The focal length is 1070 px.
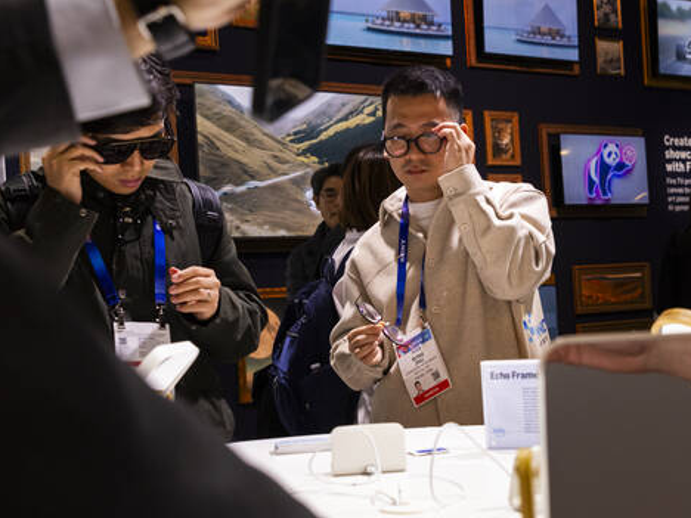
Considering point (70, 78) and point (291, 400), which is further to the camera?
point (291, 400)

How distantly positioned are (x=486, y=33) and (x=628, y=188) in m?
1.49

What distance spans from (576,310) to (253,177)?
7.85 feet

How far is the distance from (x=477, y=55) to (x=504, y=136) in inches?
20.0

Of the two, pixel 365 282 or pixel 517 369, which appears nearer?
pixel 517 369

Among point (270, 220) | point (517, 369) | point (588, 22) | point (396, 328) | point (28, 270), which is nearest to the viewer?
point (28, 270)

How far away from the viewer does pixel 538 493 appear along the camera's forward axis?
56.8 inches

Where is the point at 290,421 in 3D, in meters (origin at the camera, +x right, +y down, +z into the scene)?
(-0.19, 0.55, 3.62)

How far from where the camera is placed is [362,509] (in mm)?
1605

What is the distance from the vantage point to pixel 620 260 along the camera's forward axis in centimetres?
716

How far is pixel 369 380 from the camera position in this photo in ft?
9.57

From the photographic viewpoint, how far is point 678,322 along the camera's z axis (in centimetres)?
129

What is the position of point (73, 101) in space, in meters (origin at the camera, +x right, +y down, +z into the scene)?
(-0.24, -0.14, 0.98)

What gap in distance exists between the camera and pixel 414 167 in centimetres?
306

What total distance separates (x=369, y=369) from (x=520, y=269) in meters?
0.49

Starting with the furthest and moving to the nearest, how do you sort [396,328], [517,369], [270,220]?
[270,220] > [396,328] > [517,369]

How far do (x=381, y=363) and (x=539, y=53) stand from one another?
435cm

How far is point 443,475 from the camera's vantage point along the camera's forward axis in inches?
72.9

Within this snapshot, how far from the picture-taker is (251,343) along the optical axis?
3.05m

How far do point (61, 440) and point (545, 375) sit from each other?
661mm

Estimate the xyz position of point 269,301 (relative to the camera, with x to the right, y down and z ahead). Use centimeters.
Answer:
(-40, 23, 572)

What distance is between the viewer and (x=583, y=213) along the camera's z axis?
22.7 feet

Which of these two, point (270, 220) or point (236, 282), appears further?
point (270, 220)
